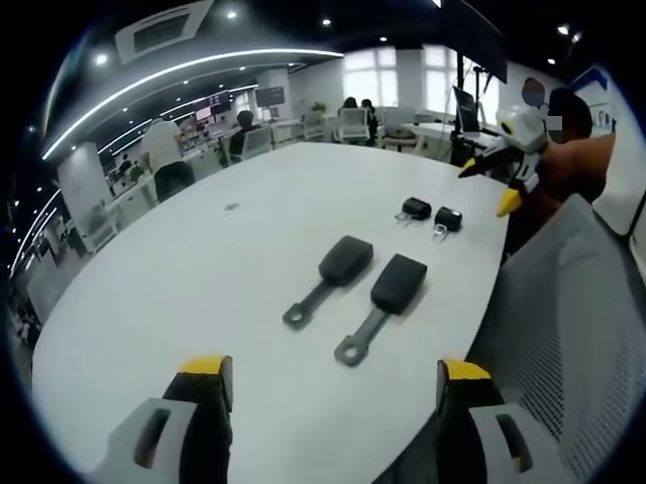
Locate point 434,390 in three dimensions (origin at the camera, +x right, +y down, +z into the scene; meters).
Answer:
(0.101, 0.132, 0.165)

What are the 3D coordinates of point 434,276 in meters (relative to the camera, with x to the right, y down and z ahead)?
(0.145, 0.027, 0.278)

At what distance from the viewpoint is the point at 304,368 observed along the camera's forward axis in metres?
0.20

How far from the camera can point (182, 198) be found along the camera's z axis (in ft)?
2.21

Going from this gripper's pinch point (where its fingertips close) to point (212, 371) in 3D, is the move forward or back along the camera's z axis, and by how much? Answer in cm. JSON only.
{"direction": "back", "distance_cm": 3.8}

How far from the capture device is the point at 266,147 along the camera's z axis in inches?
84.77

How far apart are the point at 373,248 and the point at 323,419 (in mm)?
253

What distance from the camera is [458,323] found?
21.8 centimetres

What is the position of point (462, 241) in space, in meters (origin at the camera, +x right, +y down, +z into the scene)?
(0.232, -0.029, 0.329)

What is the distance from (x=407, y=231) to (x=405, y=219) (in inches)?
1.60

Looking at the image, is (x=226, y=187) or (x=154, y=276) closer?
(x=154, y=276)

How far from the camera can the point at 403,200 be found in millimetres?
452

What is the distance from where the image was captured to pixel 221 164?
7.275ft

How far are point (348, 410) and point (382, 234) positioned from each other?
10.91 inches

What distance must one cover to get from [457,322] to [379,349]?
4.12 inches

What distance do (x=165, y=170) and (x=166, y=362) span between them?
2.13 meters

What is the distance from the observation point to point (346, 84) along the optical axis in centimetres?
371.2

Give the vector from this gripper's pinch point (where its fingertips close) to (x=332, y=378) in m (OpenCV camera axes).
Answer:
(-0.003, 0.062, 0.074)

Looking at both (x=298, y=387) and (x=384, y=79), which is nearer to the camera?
(x=298, y=387)

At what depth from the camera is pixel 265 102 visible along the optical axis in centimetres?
262.5

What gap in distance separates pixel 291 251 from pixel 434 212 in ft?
0.99

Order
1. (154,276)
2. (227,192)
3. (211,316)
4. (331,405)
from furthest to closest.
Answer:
(227,192) → (154,276) → (211,316) → (331,405)

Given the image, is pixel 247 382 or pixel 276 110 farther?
pixel 276 110

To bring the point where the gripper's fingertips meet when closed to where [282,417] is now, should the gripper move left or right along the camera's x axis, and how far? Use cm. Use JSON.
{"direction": "left", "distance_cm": 5.1}

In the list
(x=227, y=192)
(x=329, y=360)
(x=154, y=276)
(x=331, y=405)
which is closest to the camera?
(x=331, y=405)

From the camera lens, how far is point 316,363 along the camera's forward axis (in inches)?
8.01

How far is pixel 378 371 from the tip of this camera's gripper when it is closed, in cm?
10.4
